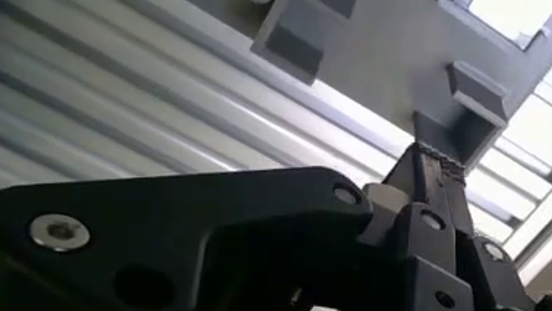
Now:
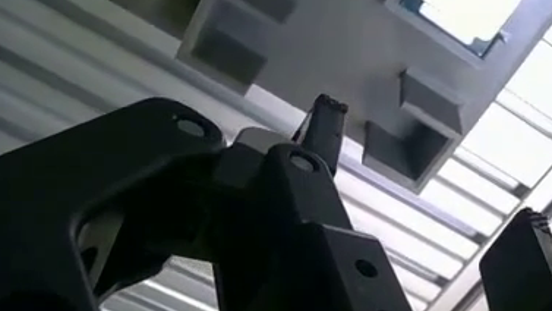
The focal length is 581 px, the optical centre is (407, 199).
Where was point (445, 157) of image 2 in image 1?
[488, 146]
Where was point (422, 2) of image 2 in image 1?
[471, 0]
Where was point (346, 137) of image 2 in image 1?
[397, 129]
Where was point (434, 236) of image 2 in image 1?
hidden
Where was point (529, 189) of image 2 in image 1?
out of view
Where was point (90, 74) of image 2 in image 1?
[159, 66]
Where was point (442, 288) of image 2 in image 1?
hidden
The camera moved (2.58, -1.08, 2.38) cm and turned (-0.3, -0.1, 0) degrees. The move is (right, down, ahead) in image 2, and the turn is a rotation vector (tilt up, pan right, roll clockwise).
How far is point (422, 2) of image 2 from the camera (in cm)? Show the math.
In image 1: (471, 0)
Lens distortion: small
Without the rotation = (471, 0) rotated by (0.3, 0.1, 0) degrees = (472, -3)
Parallax in x = 472 - 422 = 50 px
Pixels from centre = 472 - 407 = 65 px
Depth = (focal length * move right - pixels from centre * move ahead) / parallax = (581 * 2.58 - 65 * 2.38) / 50 = (1498.98 - 154.7) / 50 = 1344.28 / 50 = 26.9 cm
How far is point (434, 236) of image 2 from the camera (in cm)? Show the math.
In image 1: hidden, so can't triangulate
Depth by eye: about 35.1 cm
